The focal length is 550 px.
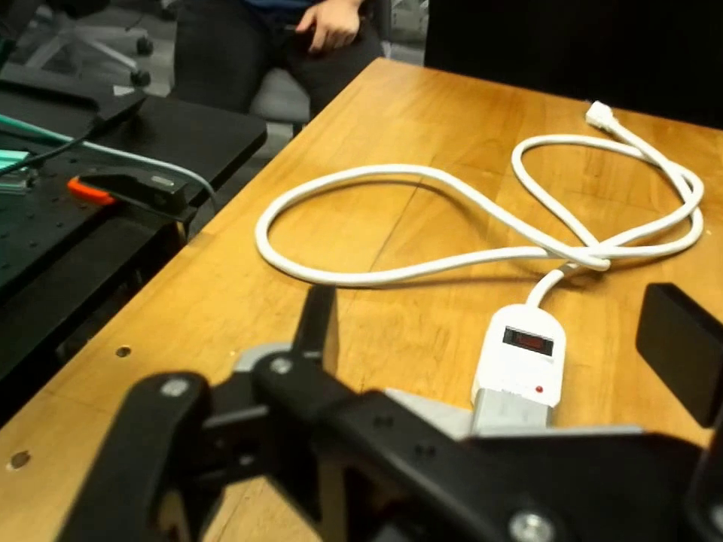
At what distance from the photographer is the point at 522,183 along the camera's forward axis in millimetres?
530

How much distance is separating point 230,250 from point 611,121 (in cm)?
44.5

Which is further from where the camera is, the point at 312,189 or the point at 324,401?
the point at 312,189

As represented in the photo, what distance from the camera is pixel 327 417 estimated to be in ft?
0.294

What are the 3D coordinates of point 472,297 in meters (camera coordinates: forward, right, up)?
(0.418, 0.085, -0.021)

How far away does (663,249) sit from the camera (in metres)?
0.443

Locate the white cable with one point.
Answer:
(384, 276)

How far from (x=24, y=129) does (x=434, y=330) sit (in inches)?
16.67

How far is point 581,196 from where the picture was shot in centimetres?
52.0

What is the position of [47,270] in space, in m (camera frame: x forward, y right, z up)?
(0.419, -0.225, 0.000)

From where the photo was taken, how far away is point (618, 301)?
41.8 centimetres

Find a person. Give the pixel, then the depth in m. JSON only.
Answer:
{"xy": [333, 26], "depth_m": 1.167}

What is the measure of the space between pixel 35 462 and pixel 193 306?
5.24 inches

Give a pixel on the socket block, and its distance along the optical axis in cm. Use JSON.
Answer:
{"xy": [520, 357], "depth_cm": 33.2}

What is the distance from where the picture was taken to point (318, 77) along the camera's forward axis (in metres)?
1.257

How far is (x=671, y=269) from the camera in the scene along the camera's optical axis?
448mm

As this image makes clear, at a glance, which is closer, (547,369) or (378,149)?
(547,369)

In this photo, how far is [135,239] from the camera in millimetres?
448

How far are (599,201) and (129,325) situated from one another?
0.420 meters

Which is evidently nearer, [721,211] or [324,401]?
[324,401]
